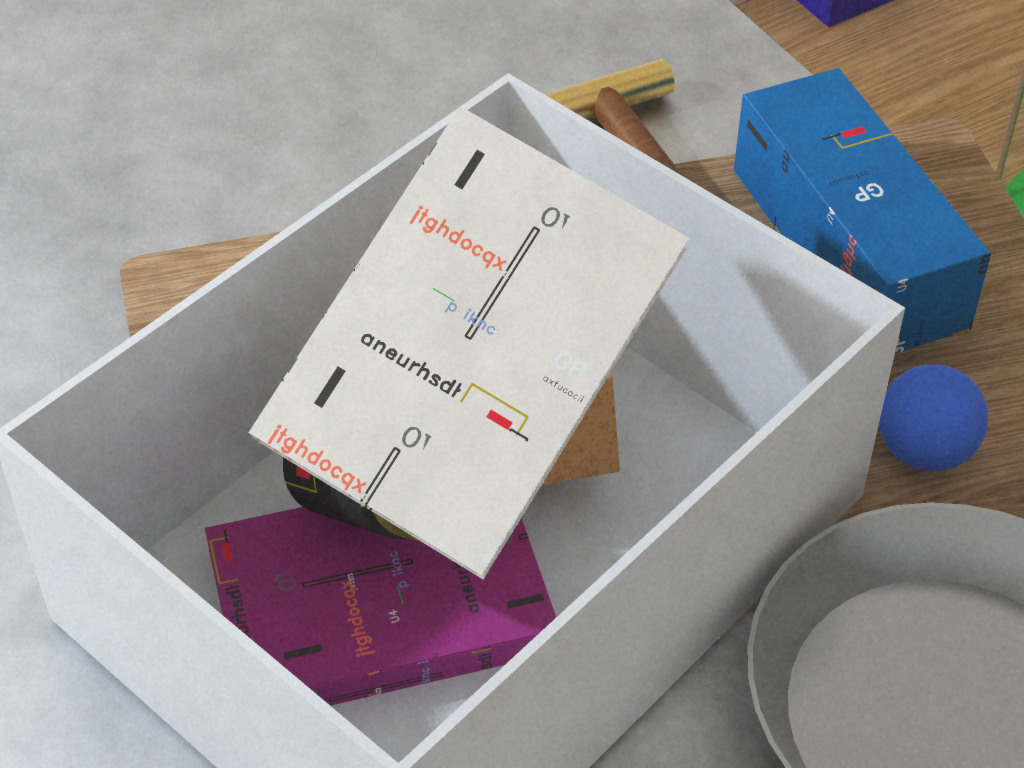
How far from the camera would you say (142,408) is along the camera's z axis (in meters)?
1.073

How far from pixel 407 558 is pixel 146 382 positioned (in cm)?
18.6

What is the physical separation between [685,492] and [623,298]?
0.649 ft

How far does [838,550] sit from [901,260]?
8.32 inches

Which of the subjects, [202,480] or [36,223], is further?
[36,223]

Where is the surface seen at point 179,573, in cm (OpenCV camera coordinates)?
(-20.0, 11.4, 114.0)

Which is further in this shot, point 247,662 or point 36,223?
point 36,223

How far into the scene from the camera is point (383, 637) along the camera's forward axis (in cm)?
108.3

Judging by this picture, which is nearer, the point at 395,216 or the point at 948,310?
the point at 395,216

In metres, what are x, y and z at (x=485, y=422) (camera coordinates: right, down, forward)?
(-0.014, 0.021, 1.015)

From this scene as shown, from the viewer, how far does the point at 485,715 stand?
901mm

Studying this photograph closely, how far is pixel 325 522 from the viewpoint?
1137 mm

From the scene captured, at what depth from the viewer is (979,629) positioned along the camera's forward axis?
1.116m

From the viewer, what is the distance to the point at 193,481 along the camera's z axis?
1151 mm

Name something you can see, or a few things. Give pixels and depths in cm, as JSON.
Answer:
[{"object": "box", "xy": [860, 201], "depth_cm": 125.4}, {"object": "ball", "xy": [933, 417], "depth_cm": 114.9}]

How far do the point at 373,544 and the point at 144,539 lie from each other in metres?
0.140

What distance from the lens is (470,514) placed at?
1.005 meters

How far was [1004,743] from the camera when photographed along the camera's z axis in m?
1.066
